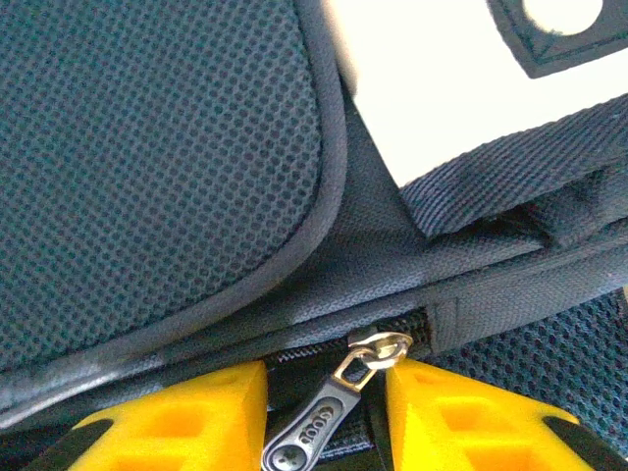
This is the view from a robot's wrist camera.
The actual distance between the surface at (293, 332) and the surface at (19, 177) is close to 2.6 inches.
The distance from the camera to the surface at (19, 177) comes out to 3.2 inches.
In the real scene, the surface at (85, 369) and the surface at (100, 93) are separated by 2.3 inches, point to point.
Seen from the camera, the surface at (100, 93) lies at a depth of 3.2 inches.
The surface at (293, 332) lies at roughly 3.3 inches from the camera.
